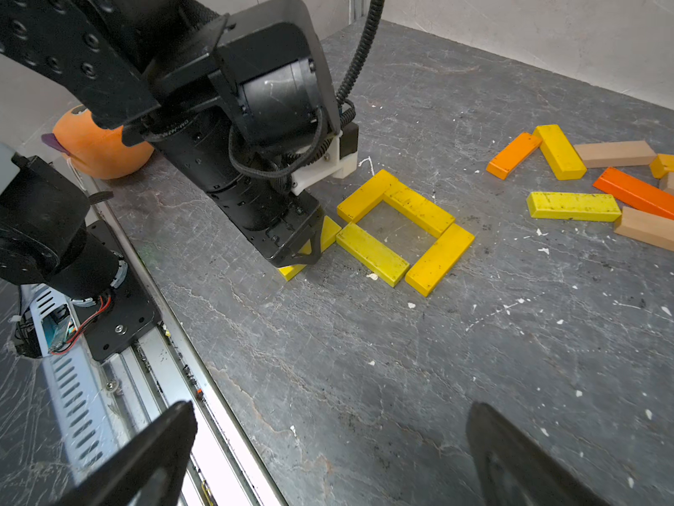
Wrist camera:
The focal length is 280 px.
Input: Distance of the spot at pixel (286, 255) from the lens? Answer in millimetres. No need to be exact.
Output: 252
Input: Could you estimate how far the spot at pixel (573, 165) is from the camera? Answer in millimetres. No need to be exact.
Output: 370
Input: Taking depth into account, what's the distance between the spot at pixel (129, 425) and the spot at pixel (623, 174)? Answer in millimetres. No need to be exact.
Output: 613
